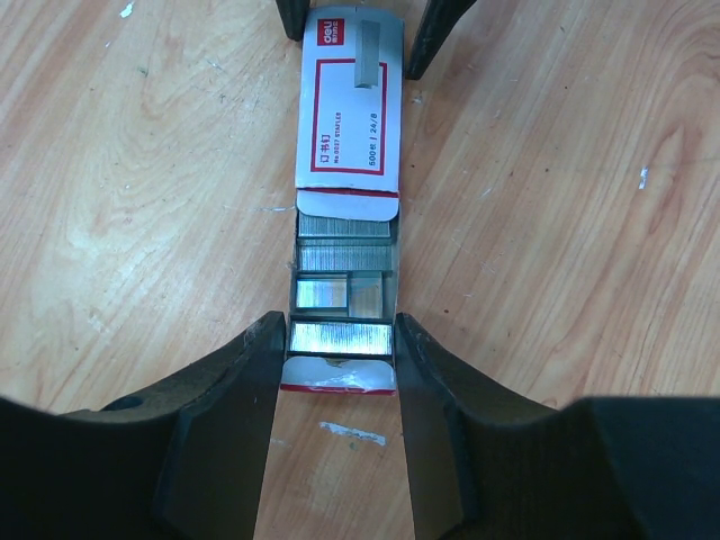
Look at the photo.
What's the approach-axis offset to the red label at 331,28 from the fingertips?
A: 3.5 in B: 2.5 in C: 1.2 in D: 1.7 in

A

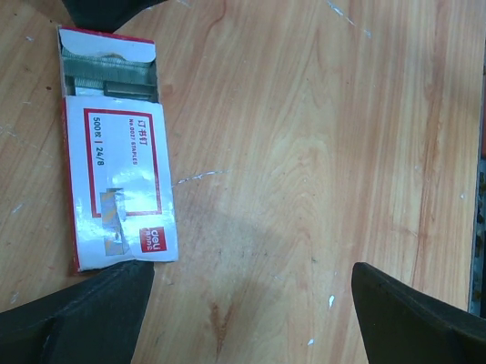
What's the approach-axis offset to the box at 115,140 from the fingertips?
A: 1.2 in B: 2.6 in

A

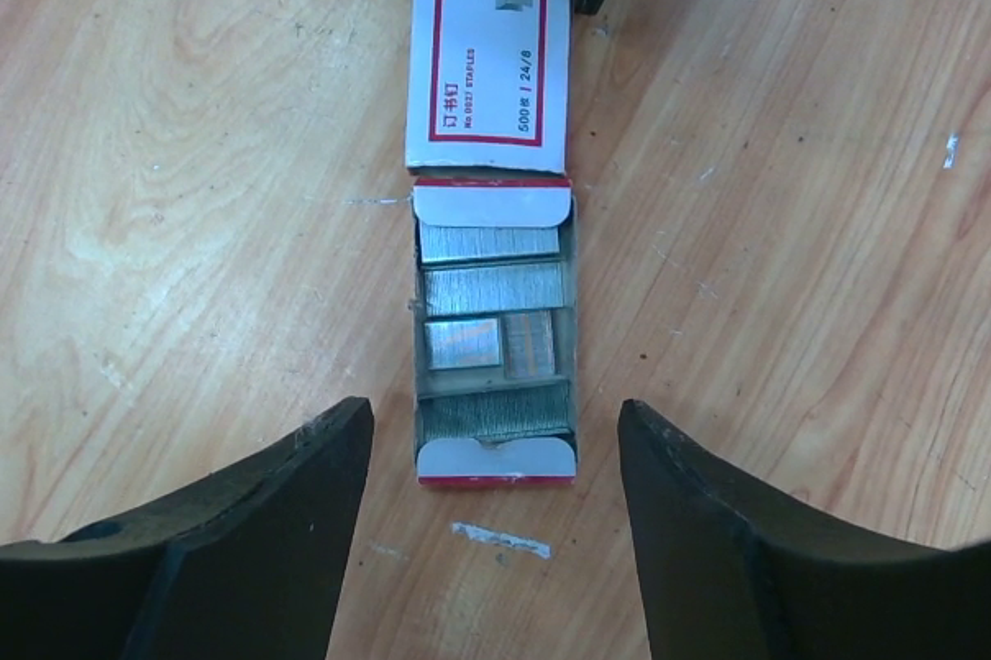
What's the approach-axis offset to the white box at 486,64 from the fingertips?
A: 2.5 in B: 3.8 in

A

